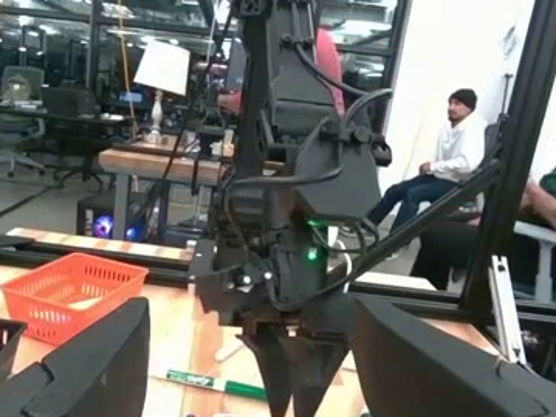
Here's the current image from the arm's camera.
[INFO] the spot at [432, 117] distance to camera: 405 centimeters
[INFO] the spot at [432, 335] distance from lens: 9 centimeters
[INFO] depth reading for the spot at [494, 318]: 75 centimeters
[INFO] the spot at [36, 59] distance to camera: 399 centimeters
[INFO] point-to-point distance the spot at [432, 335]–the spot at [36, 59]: 458 centimeters
